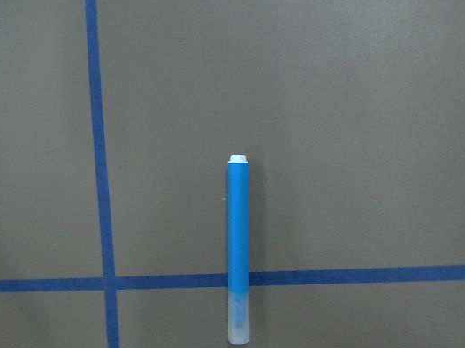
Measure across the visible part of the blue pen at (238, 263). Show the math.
Real size ≈ 13.4 cm
Edge pixels: (238, 155), (238, 344)
Size in the image = 344 - 155 = 189 px
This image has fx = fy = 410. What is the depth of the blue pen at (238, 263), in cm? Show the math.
Depth = focal length * real size / size in the image = 410 * 13.4 / 189 = 29.1 cm
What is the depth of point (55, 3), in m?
0.348
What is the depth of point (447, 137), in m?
0.281
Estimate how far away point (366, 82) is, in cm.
29.4
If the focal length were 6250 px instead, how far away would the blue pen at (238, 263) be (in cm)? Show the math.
Depth = focal length * real size / size in the image = 6250 * 13.4 / 189 = 443.1 cm
